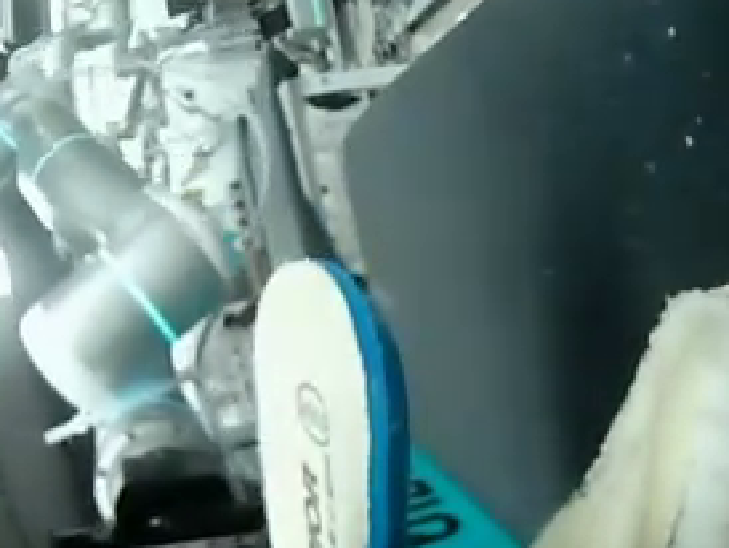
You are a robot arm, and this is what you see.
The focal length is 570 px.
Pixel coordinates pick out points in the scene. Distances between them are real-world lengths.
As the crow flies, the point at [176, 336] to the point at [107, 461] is 106 millimeters.
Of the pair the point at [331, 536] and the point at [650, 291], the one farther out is the point at [650, 291].
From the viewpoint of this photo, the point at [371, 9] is 2493 millimeters away.
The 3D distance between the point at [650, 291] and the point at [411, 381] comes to 425 millimeters.
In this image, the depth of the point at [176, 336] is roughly 402 millimeters.
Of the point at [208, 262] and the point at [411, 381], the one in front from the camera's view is the point at [208, 262].
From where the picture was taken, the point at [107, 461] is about 340 millimeters away.
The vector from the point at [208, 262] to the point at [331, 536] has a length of 324 millimeters.
